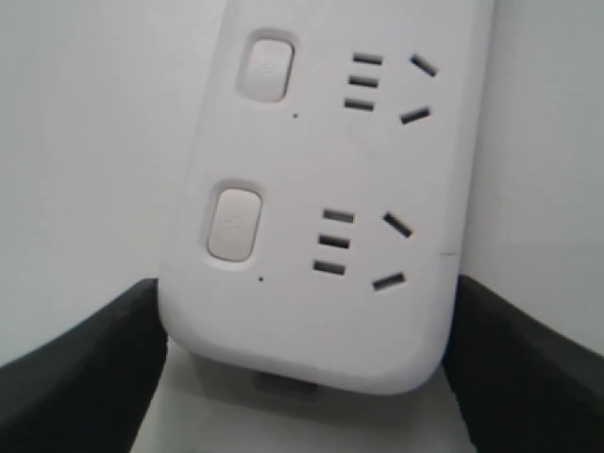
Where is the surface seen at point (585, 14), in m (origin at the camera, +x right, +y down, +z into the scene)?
(0.097, -0.065, 0.159)

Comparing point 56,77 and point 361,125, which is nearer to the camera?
point 361,125

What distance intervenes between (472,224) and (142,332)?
0.330 ft

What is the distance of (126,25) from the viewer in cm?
16.7

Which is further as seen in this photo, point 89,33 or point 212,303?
point 89,33

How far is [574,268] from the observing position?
0.461 ft

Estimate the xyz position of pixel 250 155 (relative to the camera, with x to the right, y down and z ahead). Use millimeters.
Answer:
(-12, -12, 111)

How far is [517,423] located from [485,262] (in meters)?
0.059

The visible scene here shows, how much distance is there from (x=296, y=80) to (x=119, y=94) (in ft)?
0.253

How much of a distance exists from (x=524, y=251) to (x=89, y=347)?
122mm

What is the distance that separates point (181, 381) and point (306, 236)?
0.067m

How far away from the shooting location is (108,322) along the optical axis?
9.5 centimetres

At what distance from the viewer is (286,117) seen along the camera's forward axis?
113 millimetres

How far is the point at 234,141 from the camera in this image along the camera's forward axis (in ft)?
0.369

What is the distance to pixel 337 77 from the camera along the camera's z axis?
0.114 metres

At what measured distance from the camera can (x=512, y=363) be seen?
0.092 metres

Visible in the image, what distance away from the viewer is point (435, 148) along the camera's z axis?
110 millimetres

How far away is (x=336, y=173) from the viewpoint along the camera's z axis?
0.109 meters

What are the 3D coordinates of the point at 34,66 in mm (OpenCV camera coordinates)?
(-94, -49, 166)

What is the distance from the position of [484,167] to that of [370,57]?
0.058 metres

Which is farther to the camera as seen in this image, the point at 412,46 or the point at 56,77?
the point at 56,77
